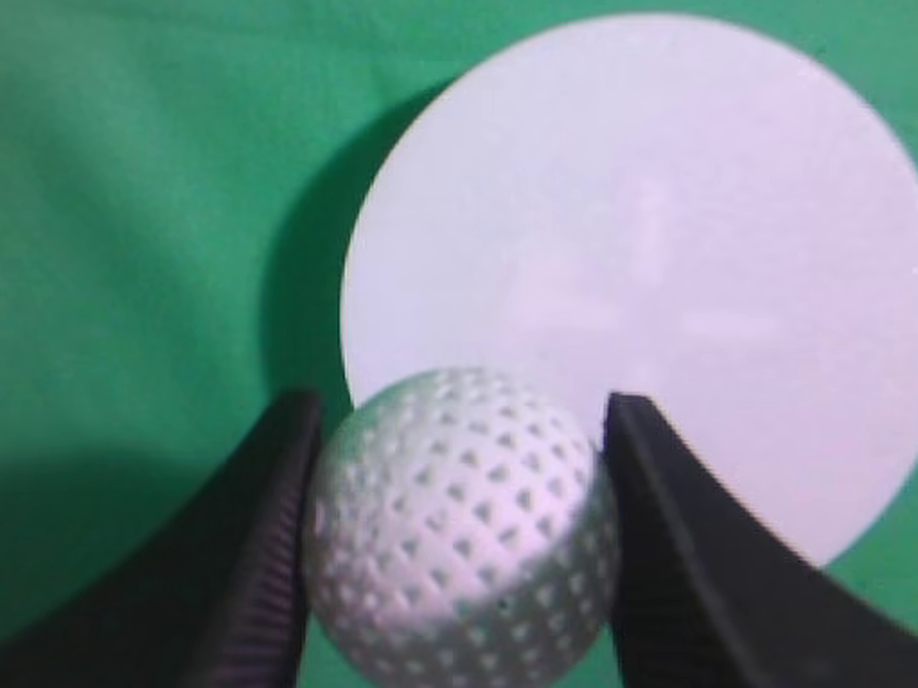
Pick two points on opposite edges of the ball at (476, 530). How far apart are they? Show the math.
Real size ≈ 3.4 cm
Edges: (309, 530), (615, 530)
Apparent size = 615 - 309 = 306 px
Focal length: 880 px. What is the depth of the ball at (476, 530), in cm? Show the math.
Depth = focal length × real size / apparent size = 880 × 3.4 / 306 = 9.8 cm
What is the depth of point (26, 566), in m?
0.202
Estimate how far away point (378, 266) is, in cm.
17.8
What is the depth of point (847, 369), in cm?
17.3
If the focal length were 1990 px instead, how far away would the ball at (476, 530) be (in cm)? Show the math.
Depth = focal length × real size / apparent size = 1990 × 3.4 / 306 = 22.1 cm
